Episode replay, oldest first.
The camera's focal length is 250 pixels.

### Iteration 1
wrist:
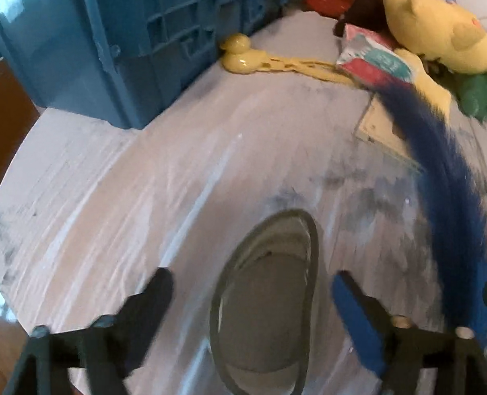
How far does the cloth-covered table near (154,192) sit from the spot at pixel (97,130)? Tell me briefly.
approx 13.6 cm
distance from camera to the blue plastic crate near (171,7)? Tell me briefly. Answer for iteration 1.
Roughly 13.1 cm.

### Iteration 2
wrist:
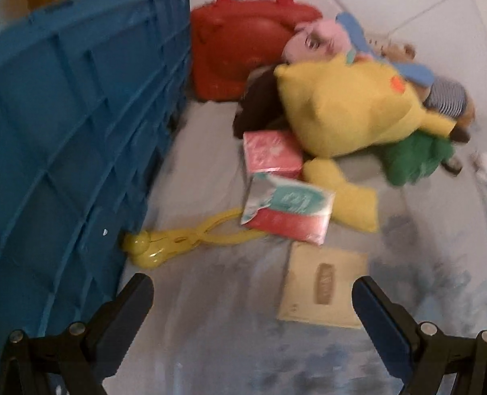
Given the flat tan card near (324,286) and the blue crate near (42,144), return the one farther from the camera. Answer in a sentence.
The farther one is the flat tan card.
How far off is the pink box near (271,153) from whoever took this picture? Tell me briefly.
Roughly 34.9 cm from the viewpoint.
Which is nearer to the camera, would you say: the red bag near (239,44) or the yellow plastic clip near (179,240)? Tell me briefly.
the yellow plastic clip
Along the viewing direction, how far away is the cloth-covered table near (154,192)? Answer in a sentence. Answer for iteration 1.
It's about 20.2 cm away.

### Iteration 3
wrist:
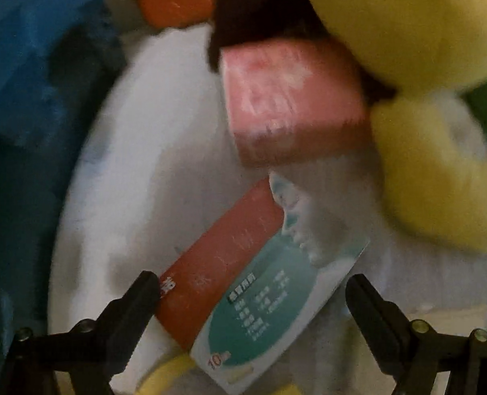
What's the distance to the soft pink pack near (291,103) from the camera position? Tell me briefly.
Around 12.0 cm.
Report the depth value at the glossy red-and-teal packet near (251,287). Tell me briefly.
About 10.0 cm from the camera.
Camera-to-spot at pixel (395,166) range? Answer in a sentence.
That's 10.8 cm.
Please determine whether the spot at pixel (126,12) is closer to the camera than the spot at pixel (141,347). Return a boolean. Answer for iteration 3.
false
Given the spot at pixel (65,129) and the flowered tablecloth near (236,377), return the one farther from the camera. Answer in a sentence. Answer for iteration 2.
I'd go with the flowered tablecloth near (236,377).
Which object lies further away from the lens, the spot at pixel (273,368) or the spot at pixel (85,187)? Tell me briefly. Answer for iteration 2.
The spot at pixel (273,368), I'd say.
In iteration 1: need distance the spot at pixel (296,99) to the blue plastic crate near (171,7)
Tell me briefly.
About 17.9 cm apart.
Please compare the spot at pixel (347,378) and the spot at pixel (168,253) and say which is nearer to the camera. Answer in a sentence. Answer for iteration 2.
Pretty sure it's the spot at pixel (347,378).
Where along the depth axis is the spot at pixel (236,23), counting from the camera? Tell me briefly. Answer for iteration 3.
Roughly 15.9 cm from the viewpoint.
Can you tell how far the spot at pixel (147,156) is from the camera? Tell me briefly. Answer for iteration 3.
Looks like 18.4 cm.
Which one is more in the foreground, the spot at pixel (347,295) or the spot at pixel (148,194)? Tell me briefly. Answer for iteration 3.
the spot at pixel (347,295)
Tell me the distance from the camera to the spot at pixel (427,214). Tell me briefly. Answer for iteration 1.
Approximately 18.6 cm.
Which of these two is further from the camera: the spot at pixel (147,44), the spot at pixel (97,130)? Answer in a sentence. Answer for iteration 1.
That's the spot at pixel (97,130).
